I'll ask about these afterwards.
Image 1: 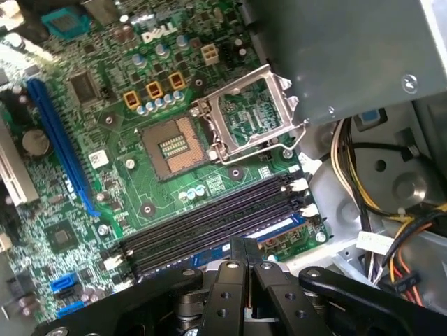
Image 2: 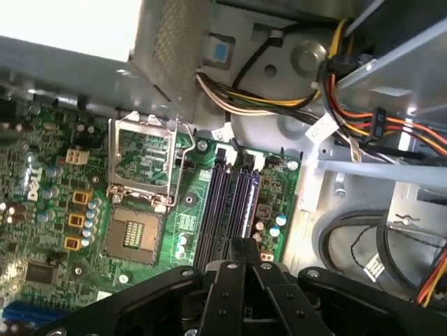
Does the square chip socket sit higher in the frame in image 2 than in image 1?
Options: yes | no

no

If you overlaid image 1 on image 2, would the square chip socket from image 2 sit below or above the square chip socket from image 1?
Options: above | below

below

